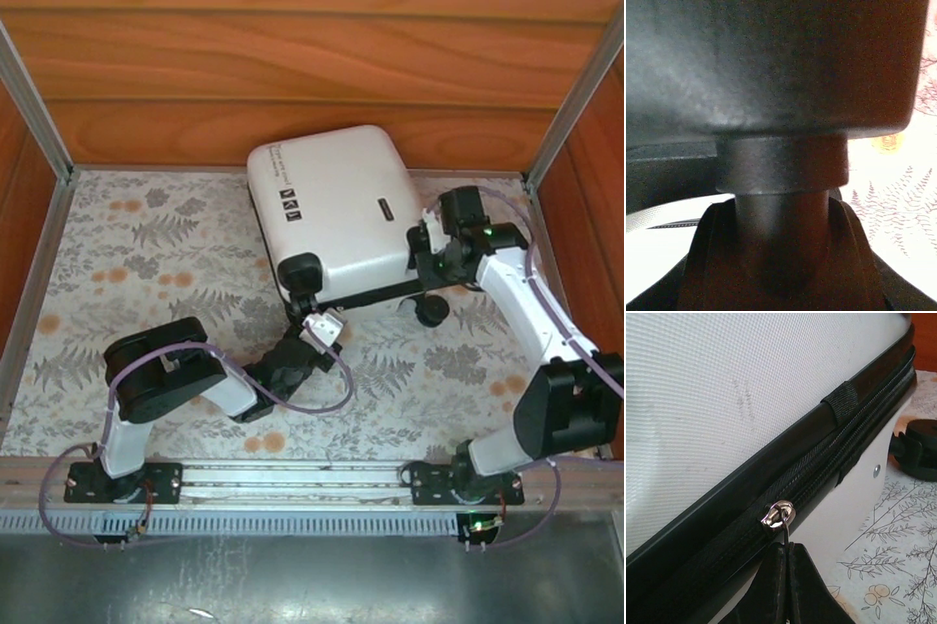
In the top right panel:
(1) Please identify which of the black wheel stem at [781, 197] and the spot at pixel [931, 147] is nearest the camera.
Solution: The black wheel stem at [781, 197].
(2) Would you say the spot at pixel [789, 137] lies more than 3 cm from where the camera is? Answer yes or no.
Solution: Yes.
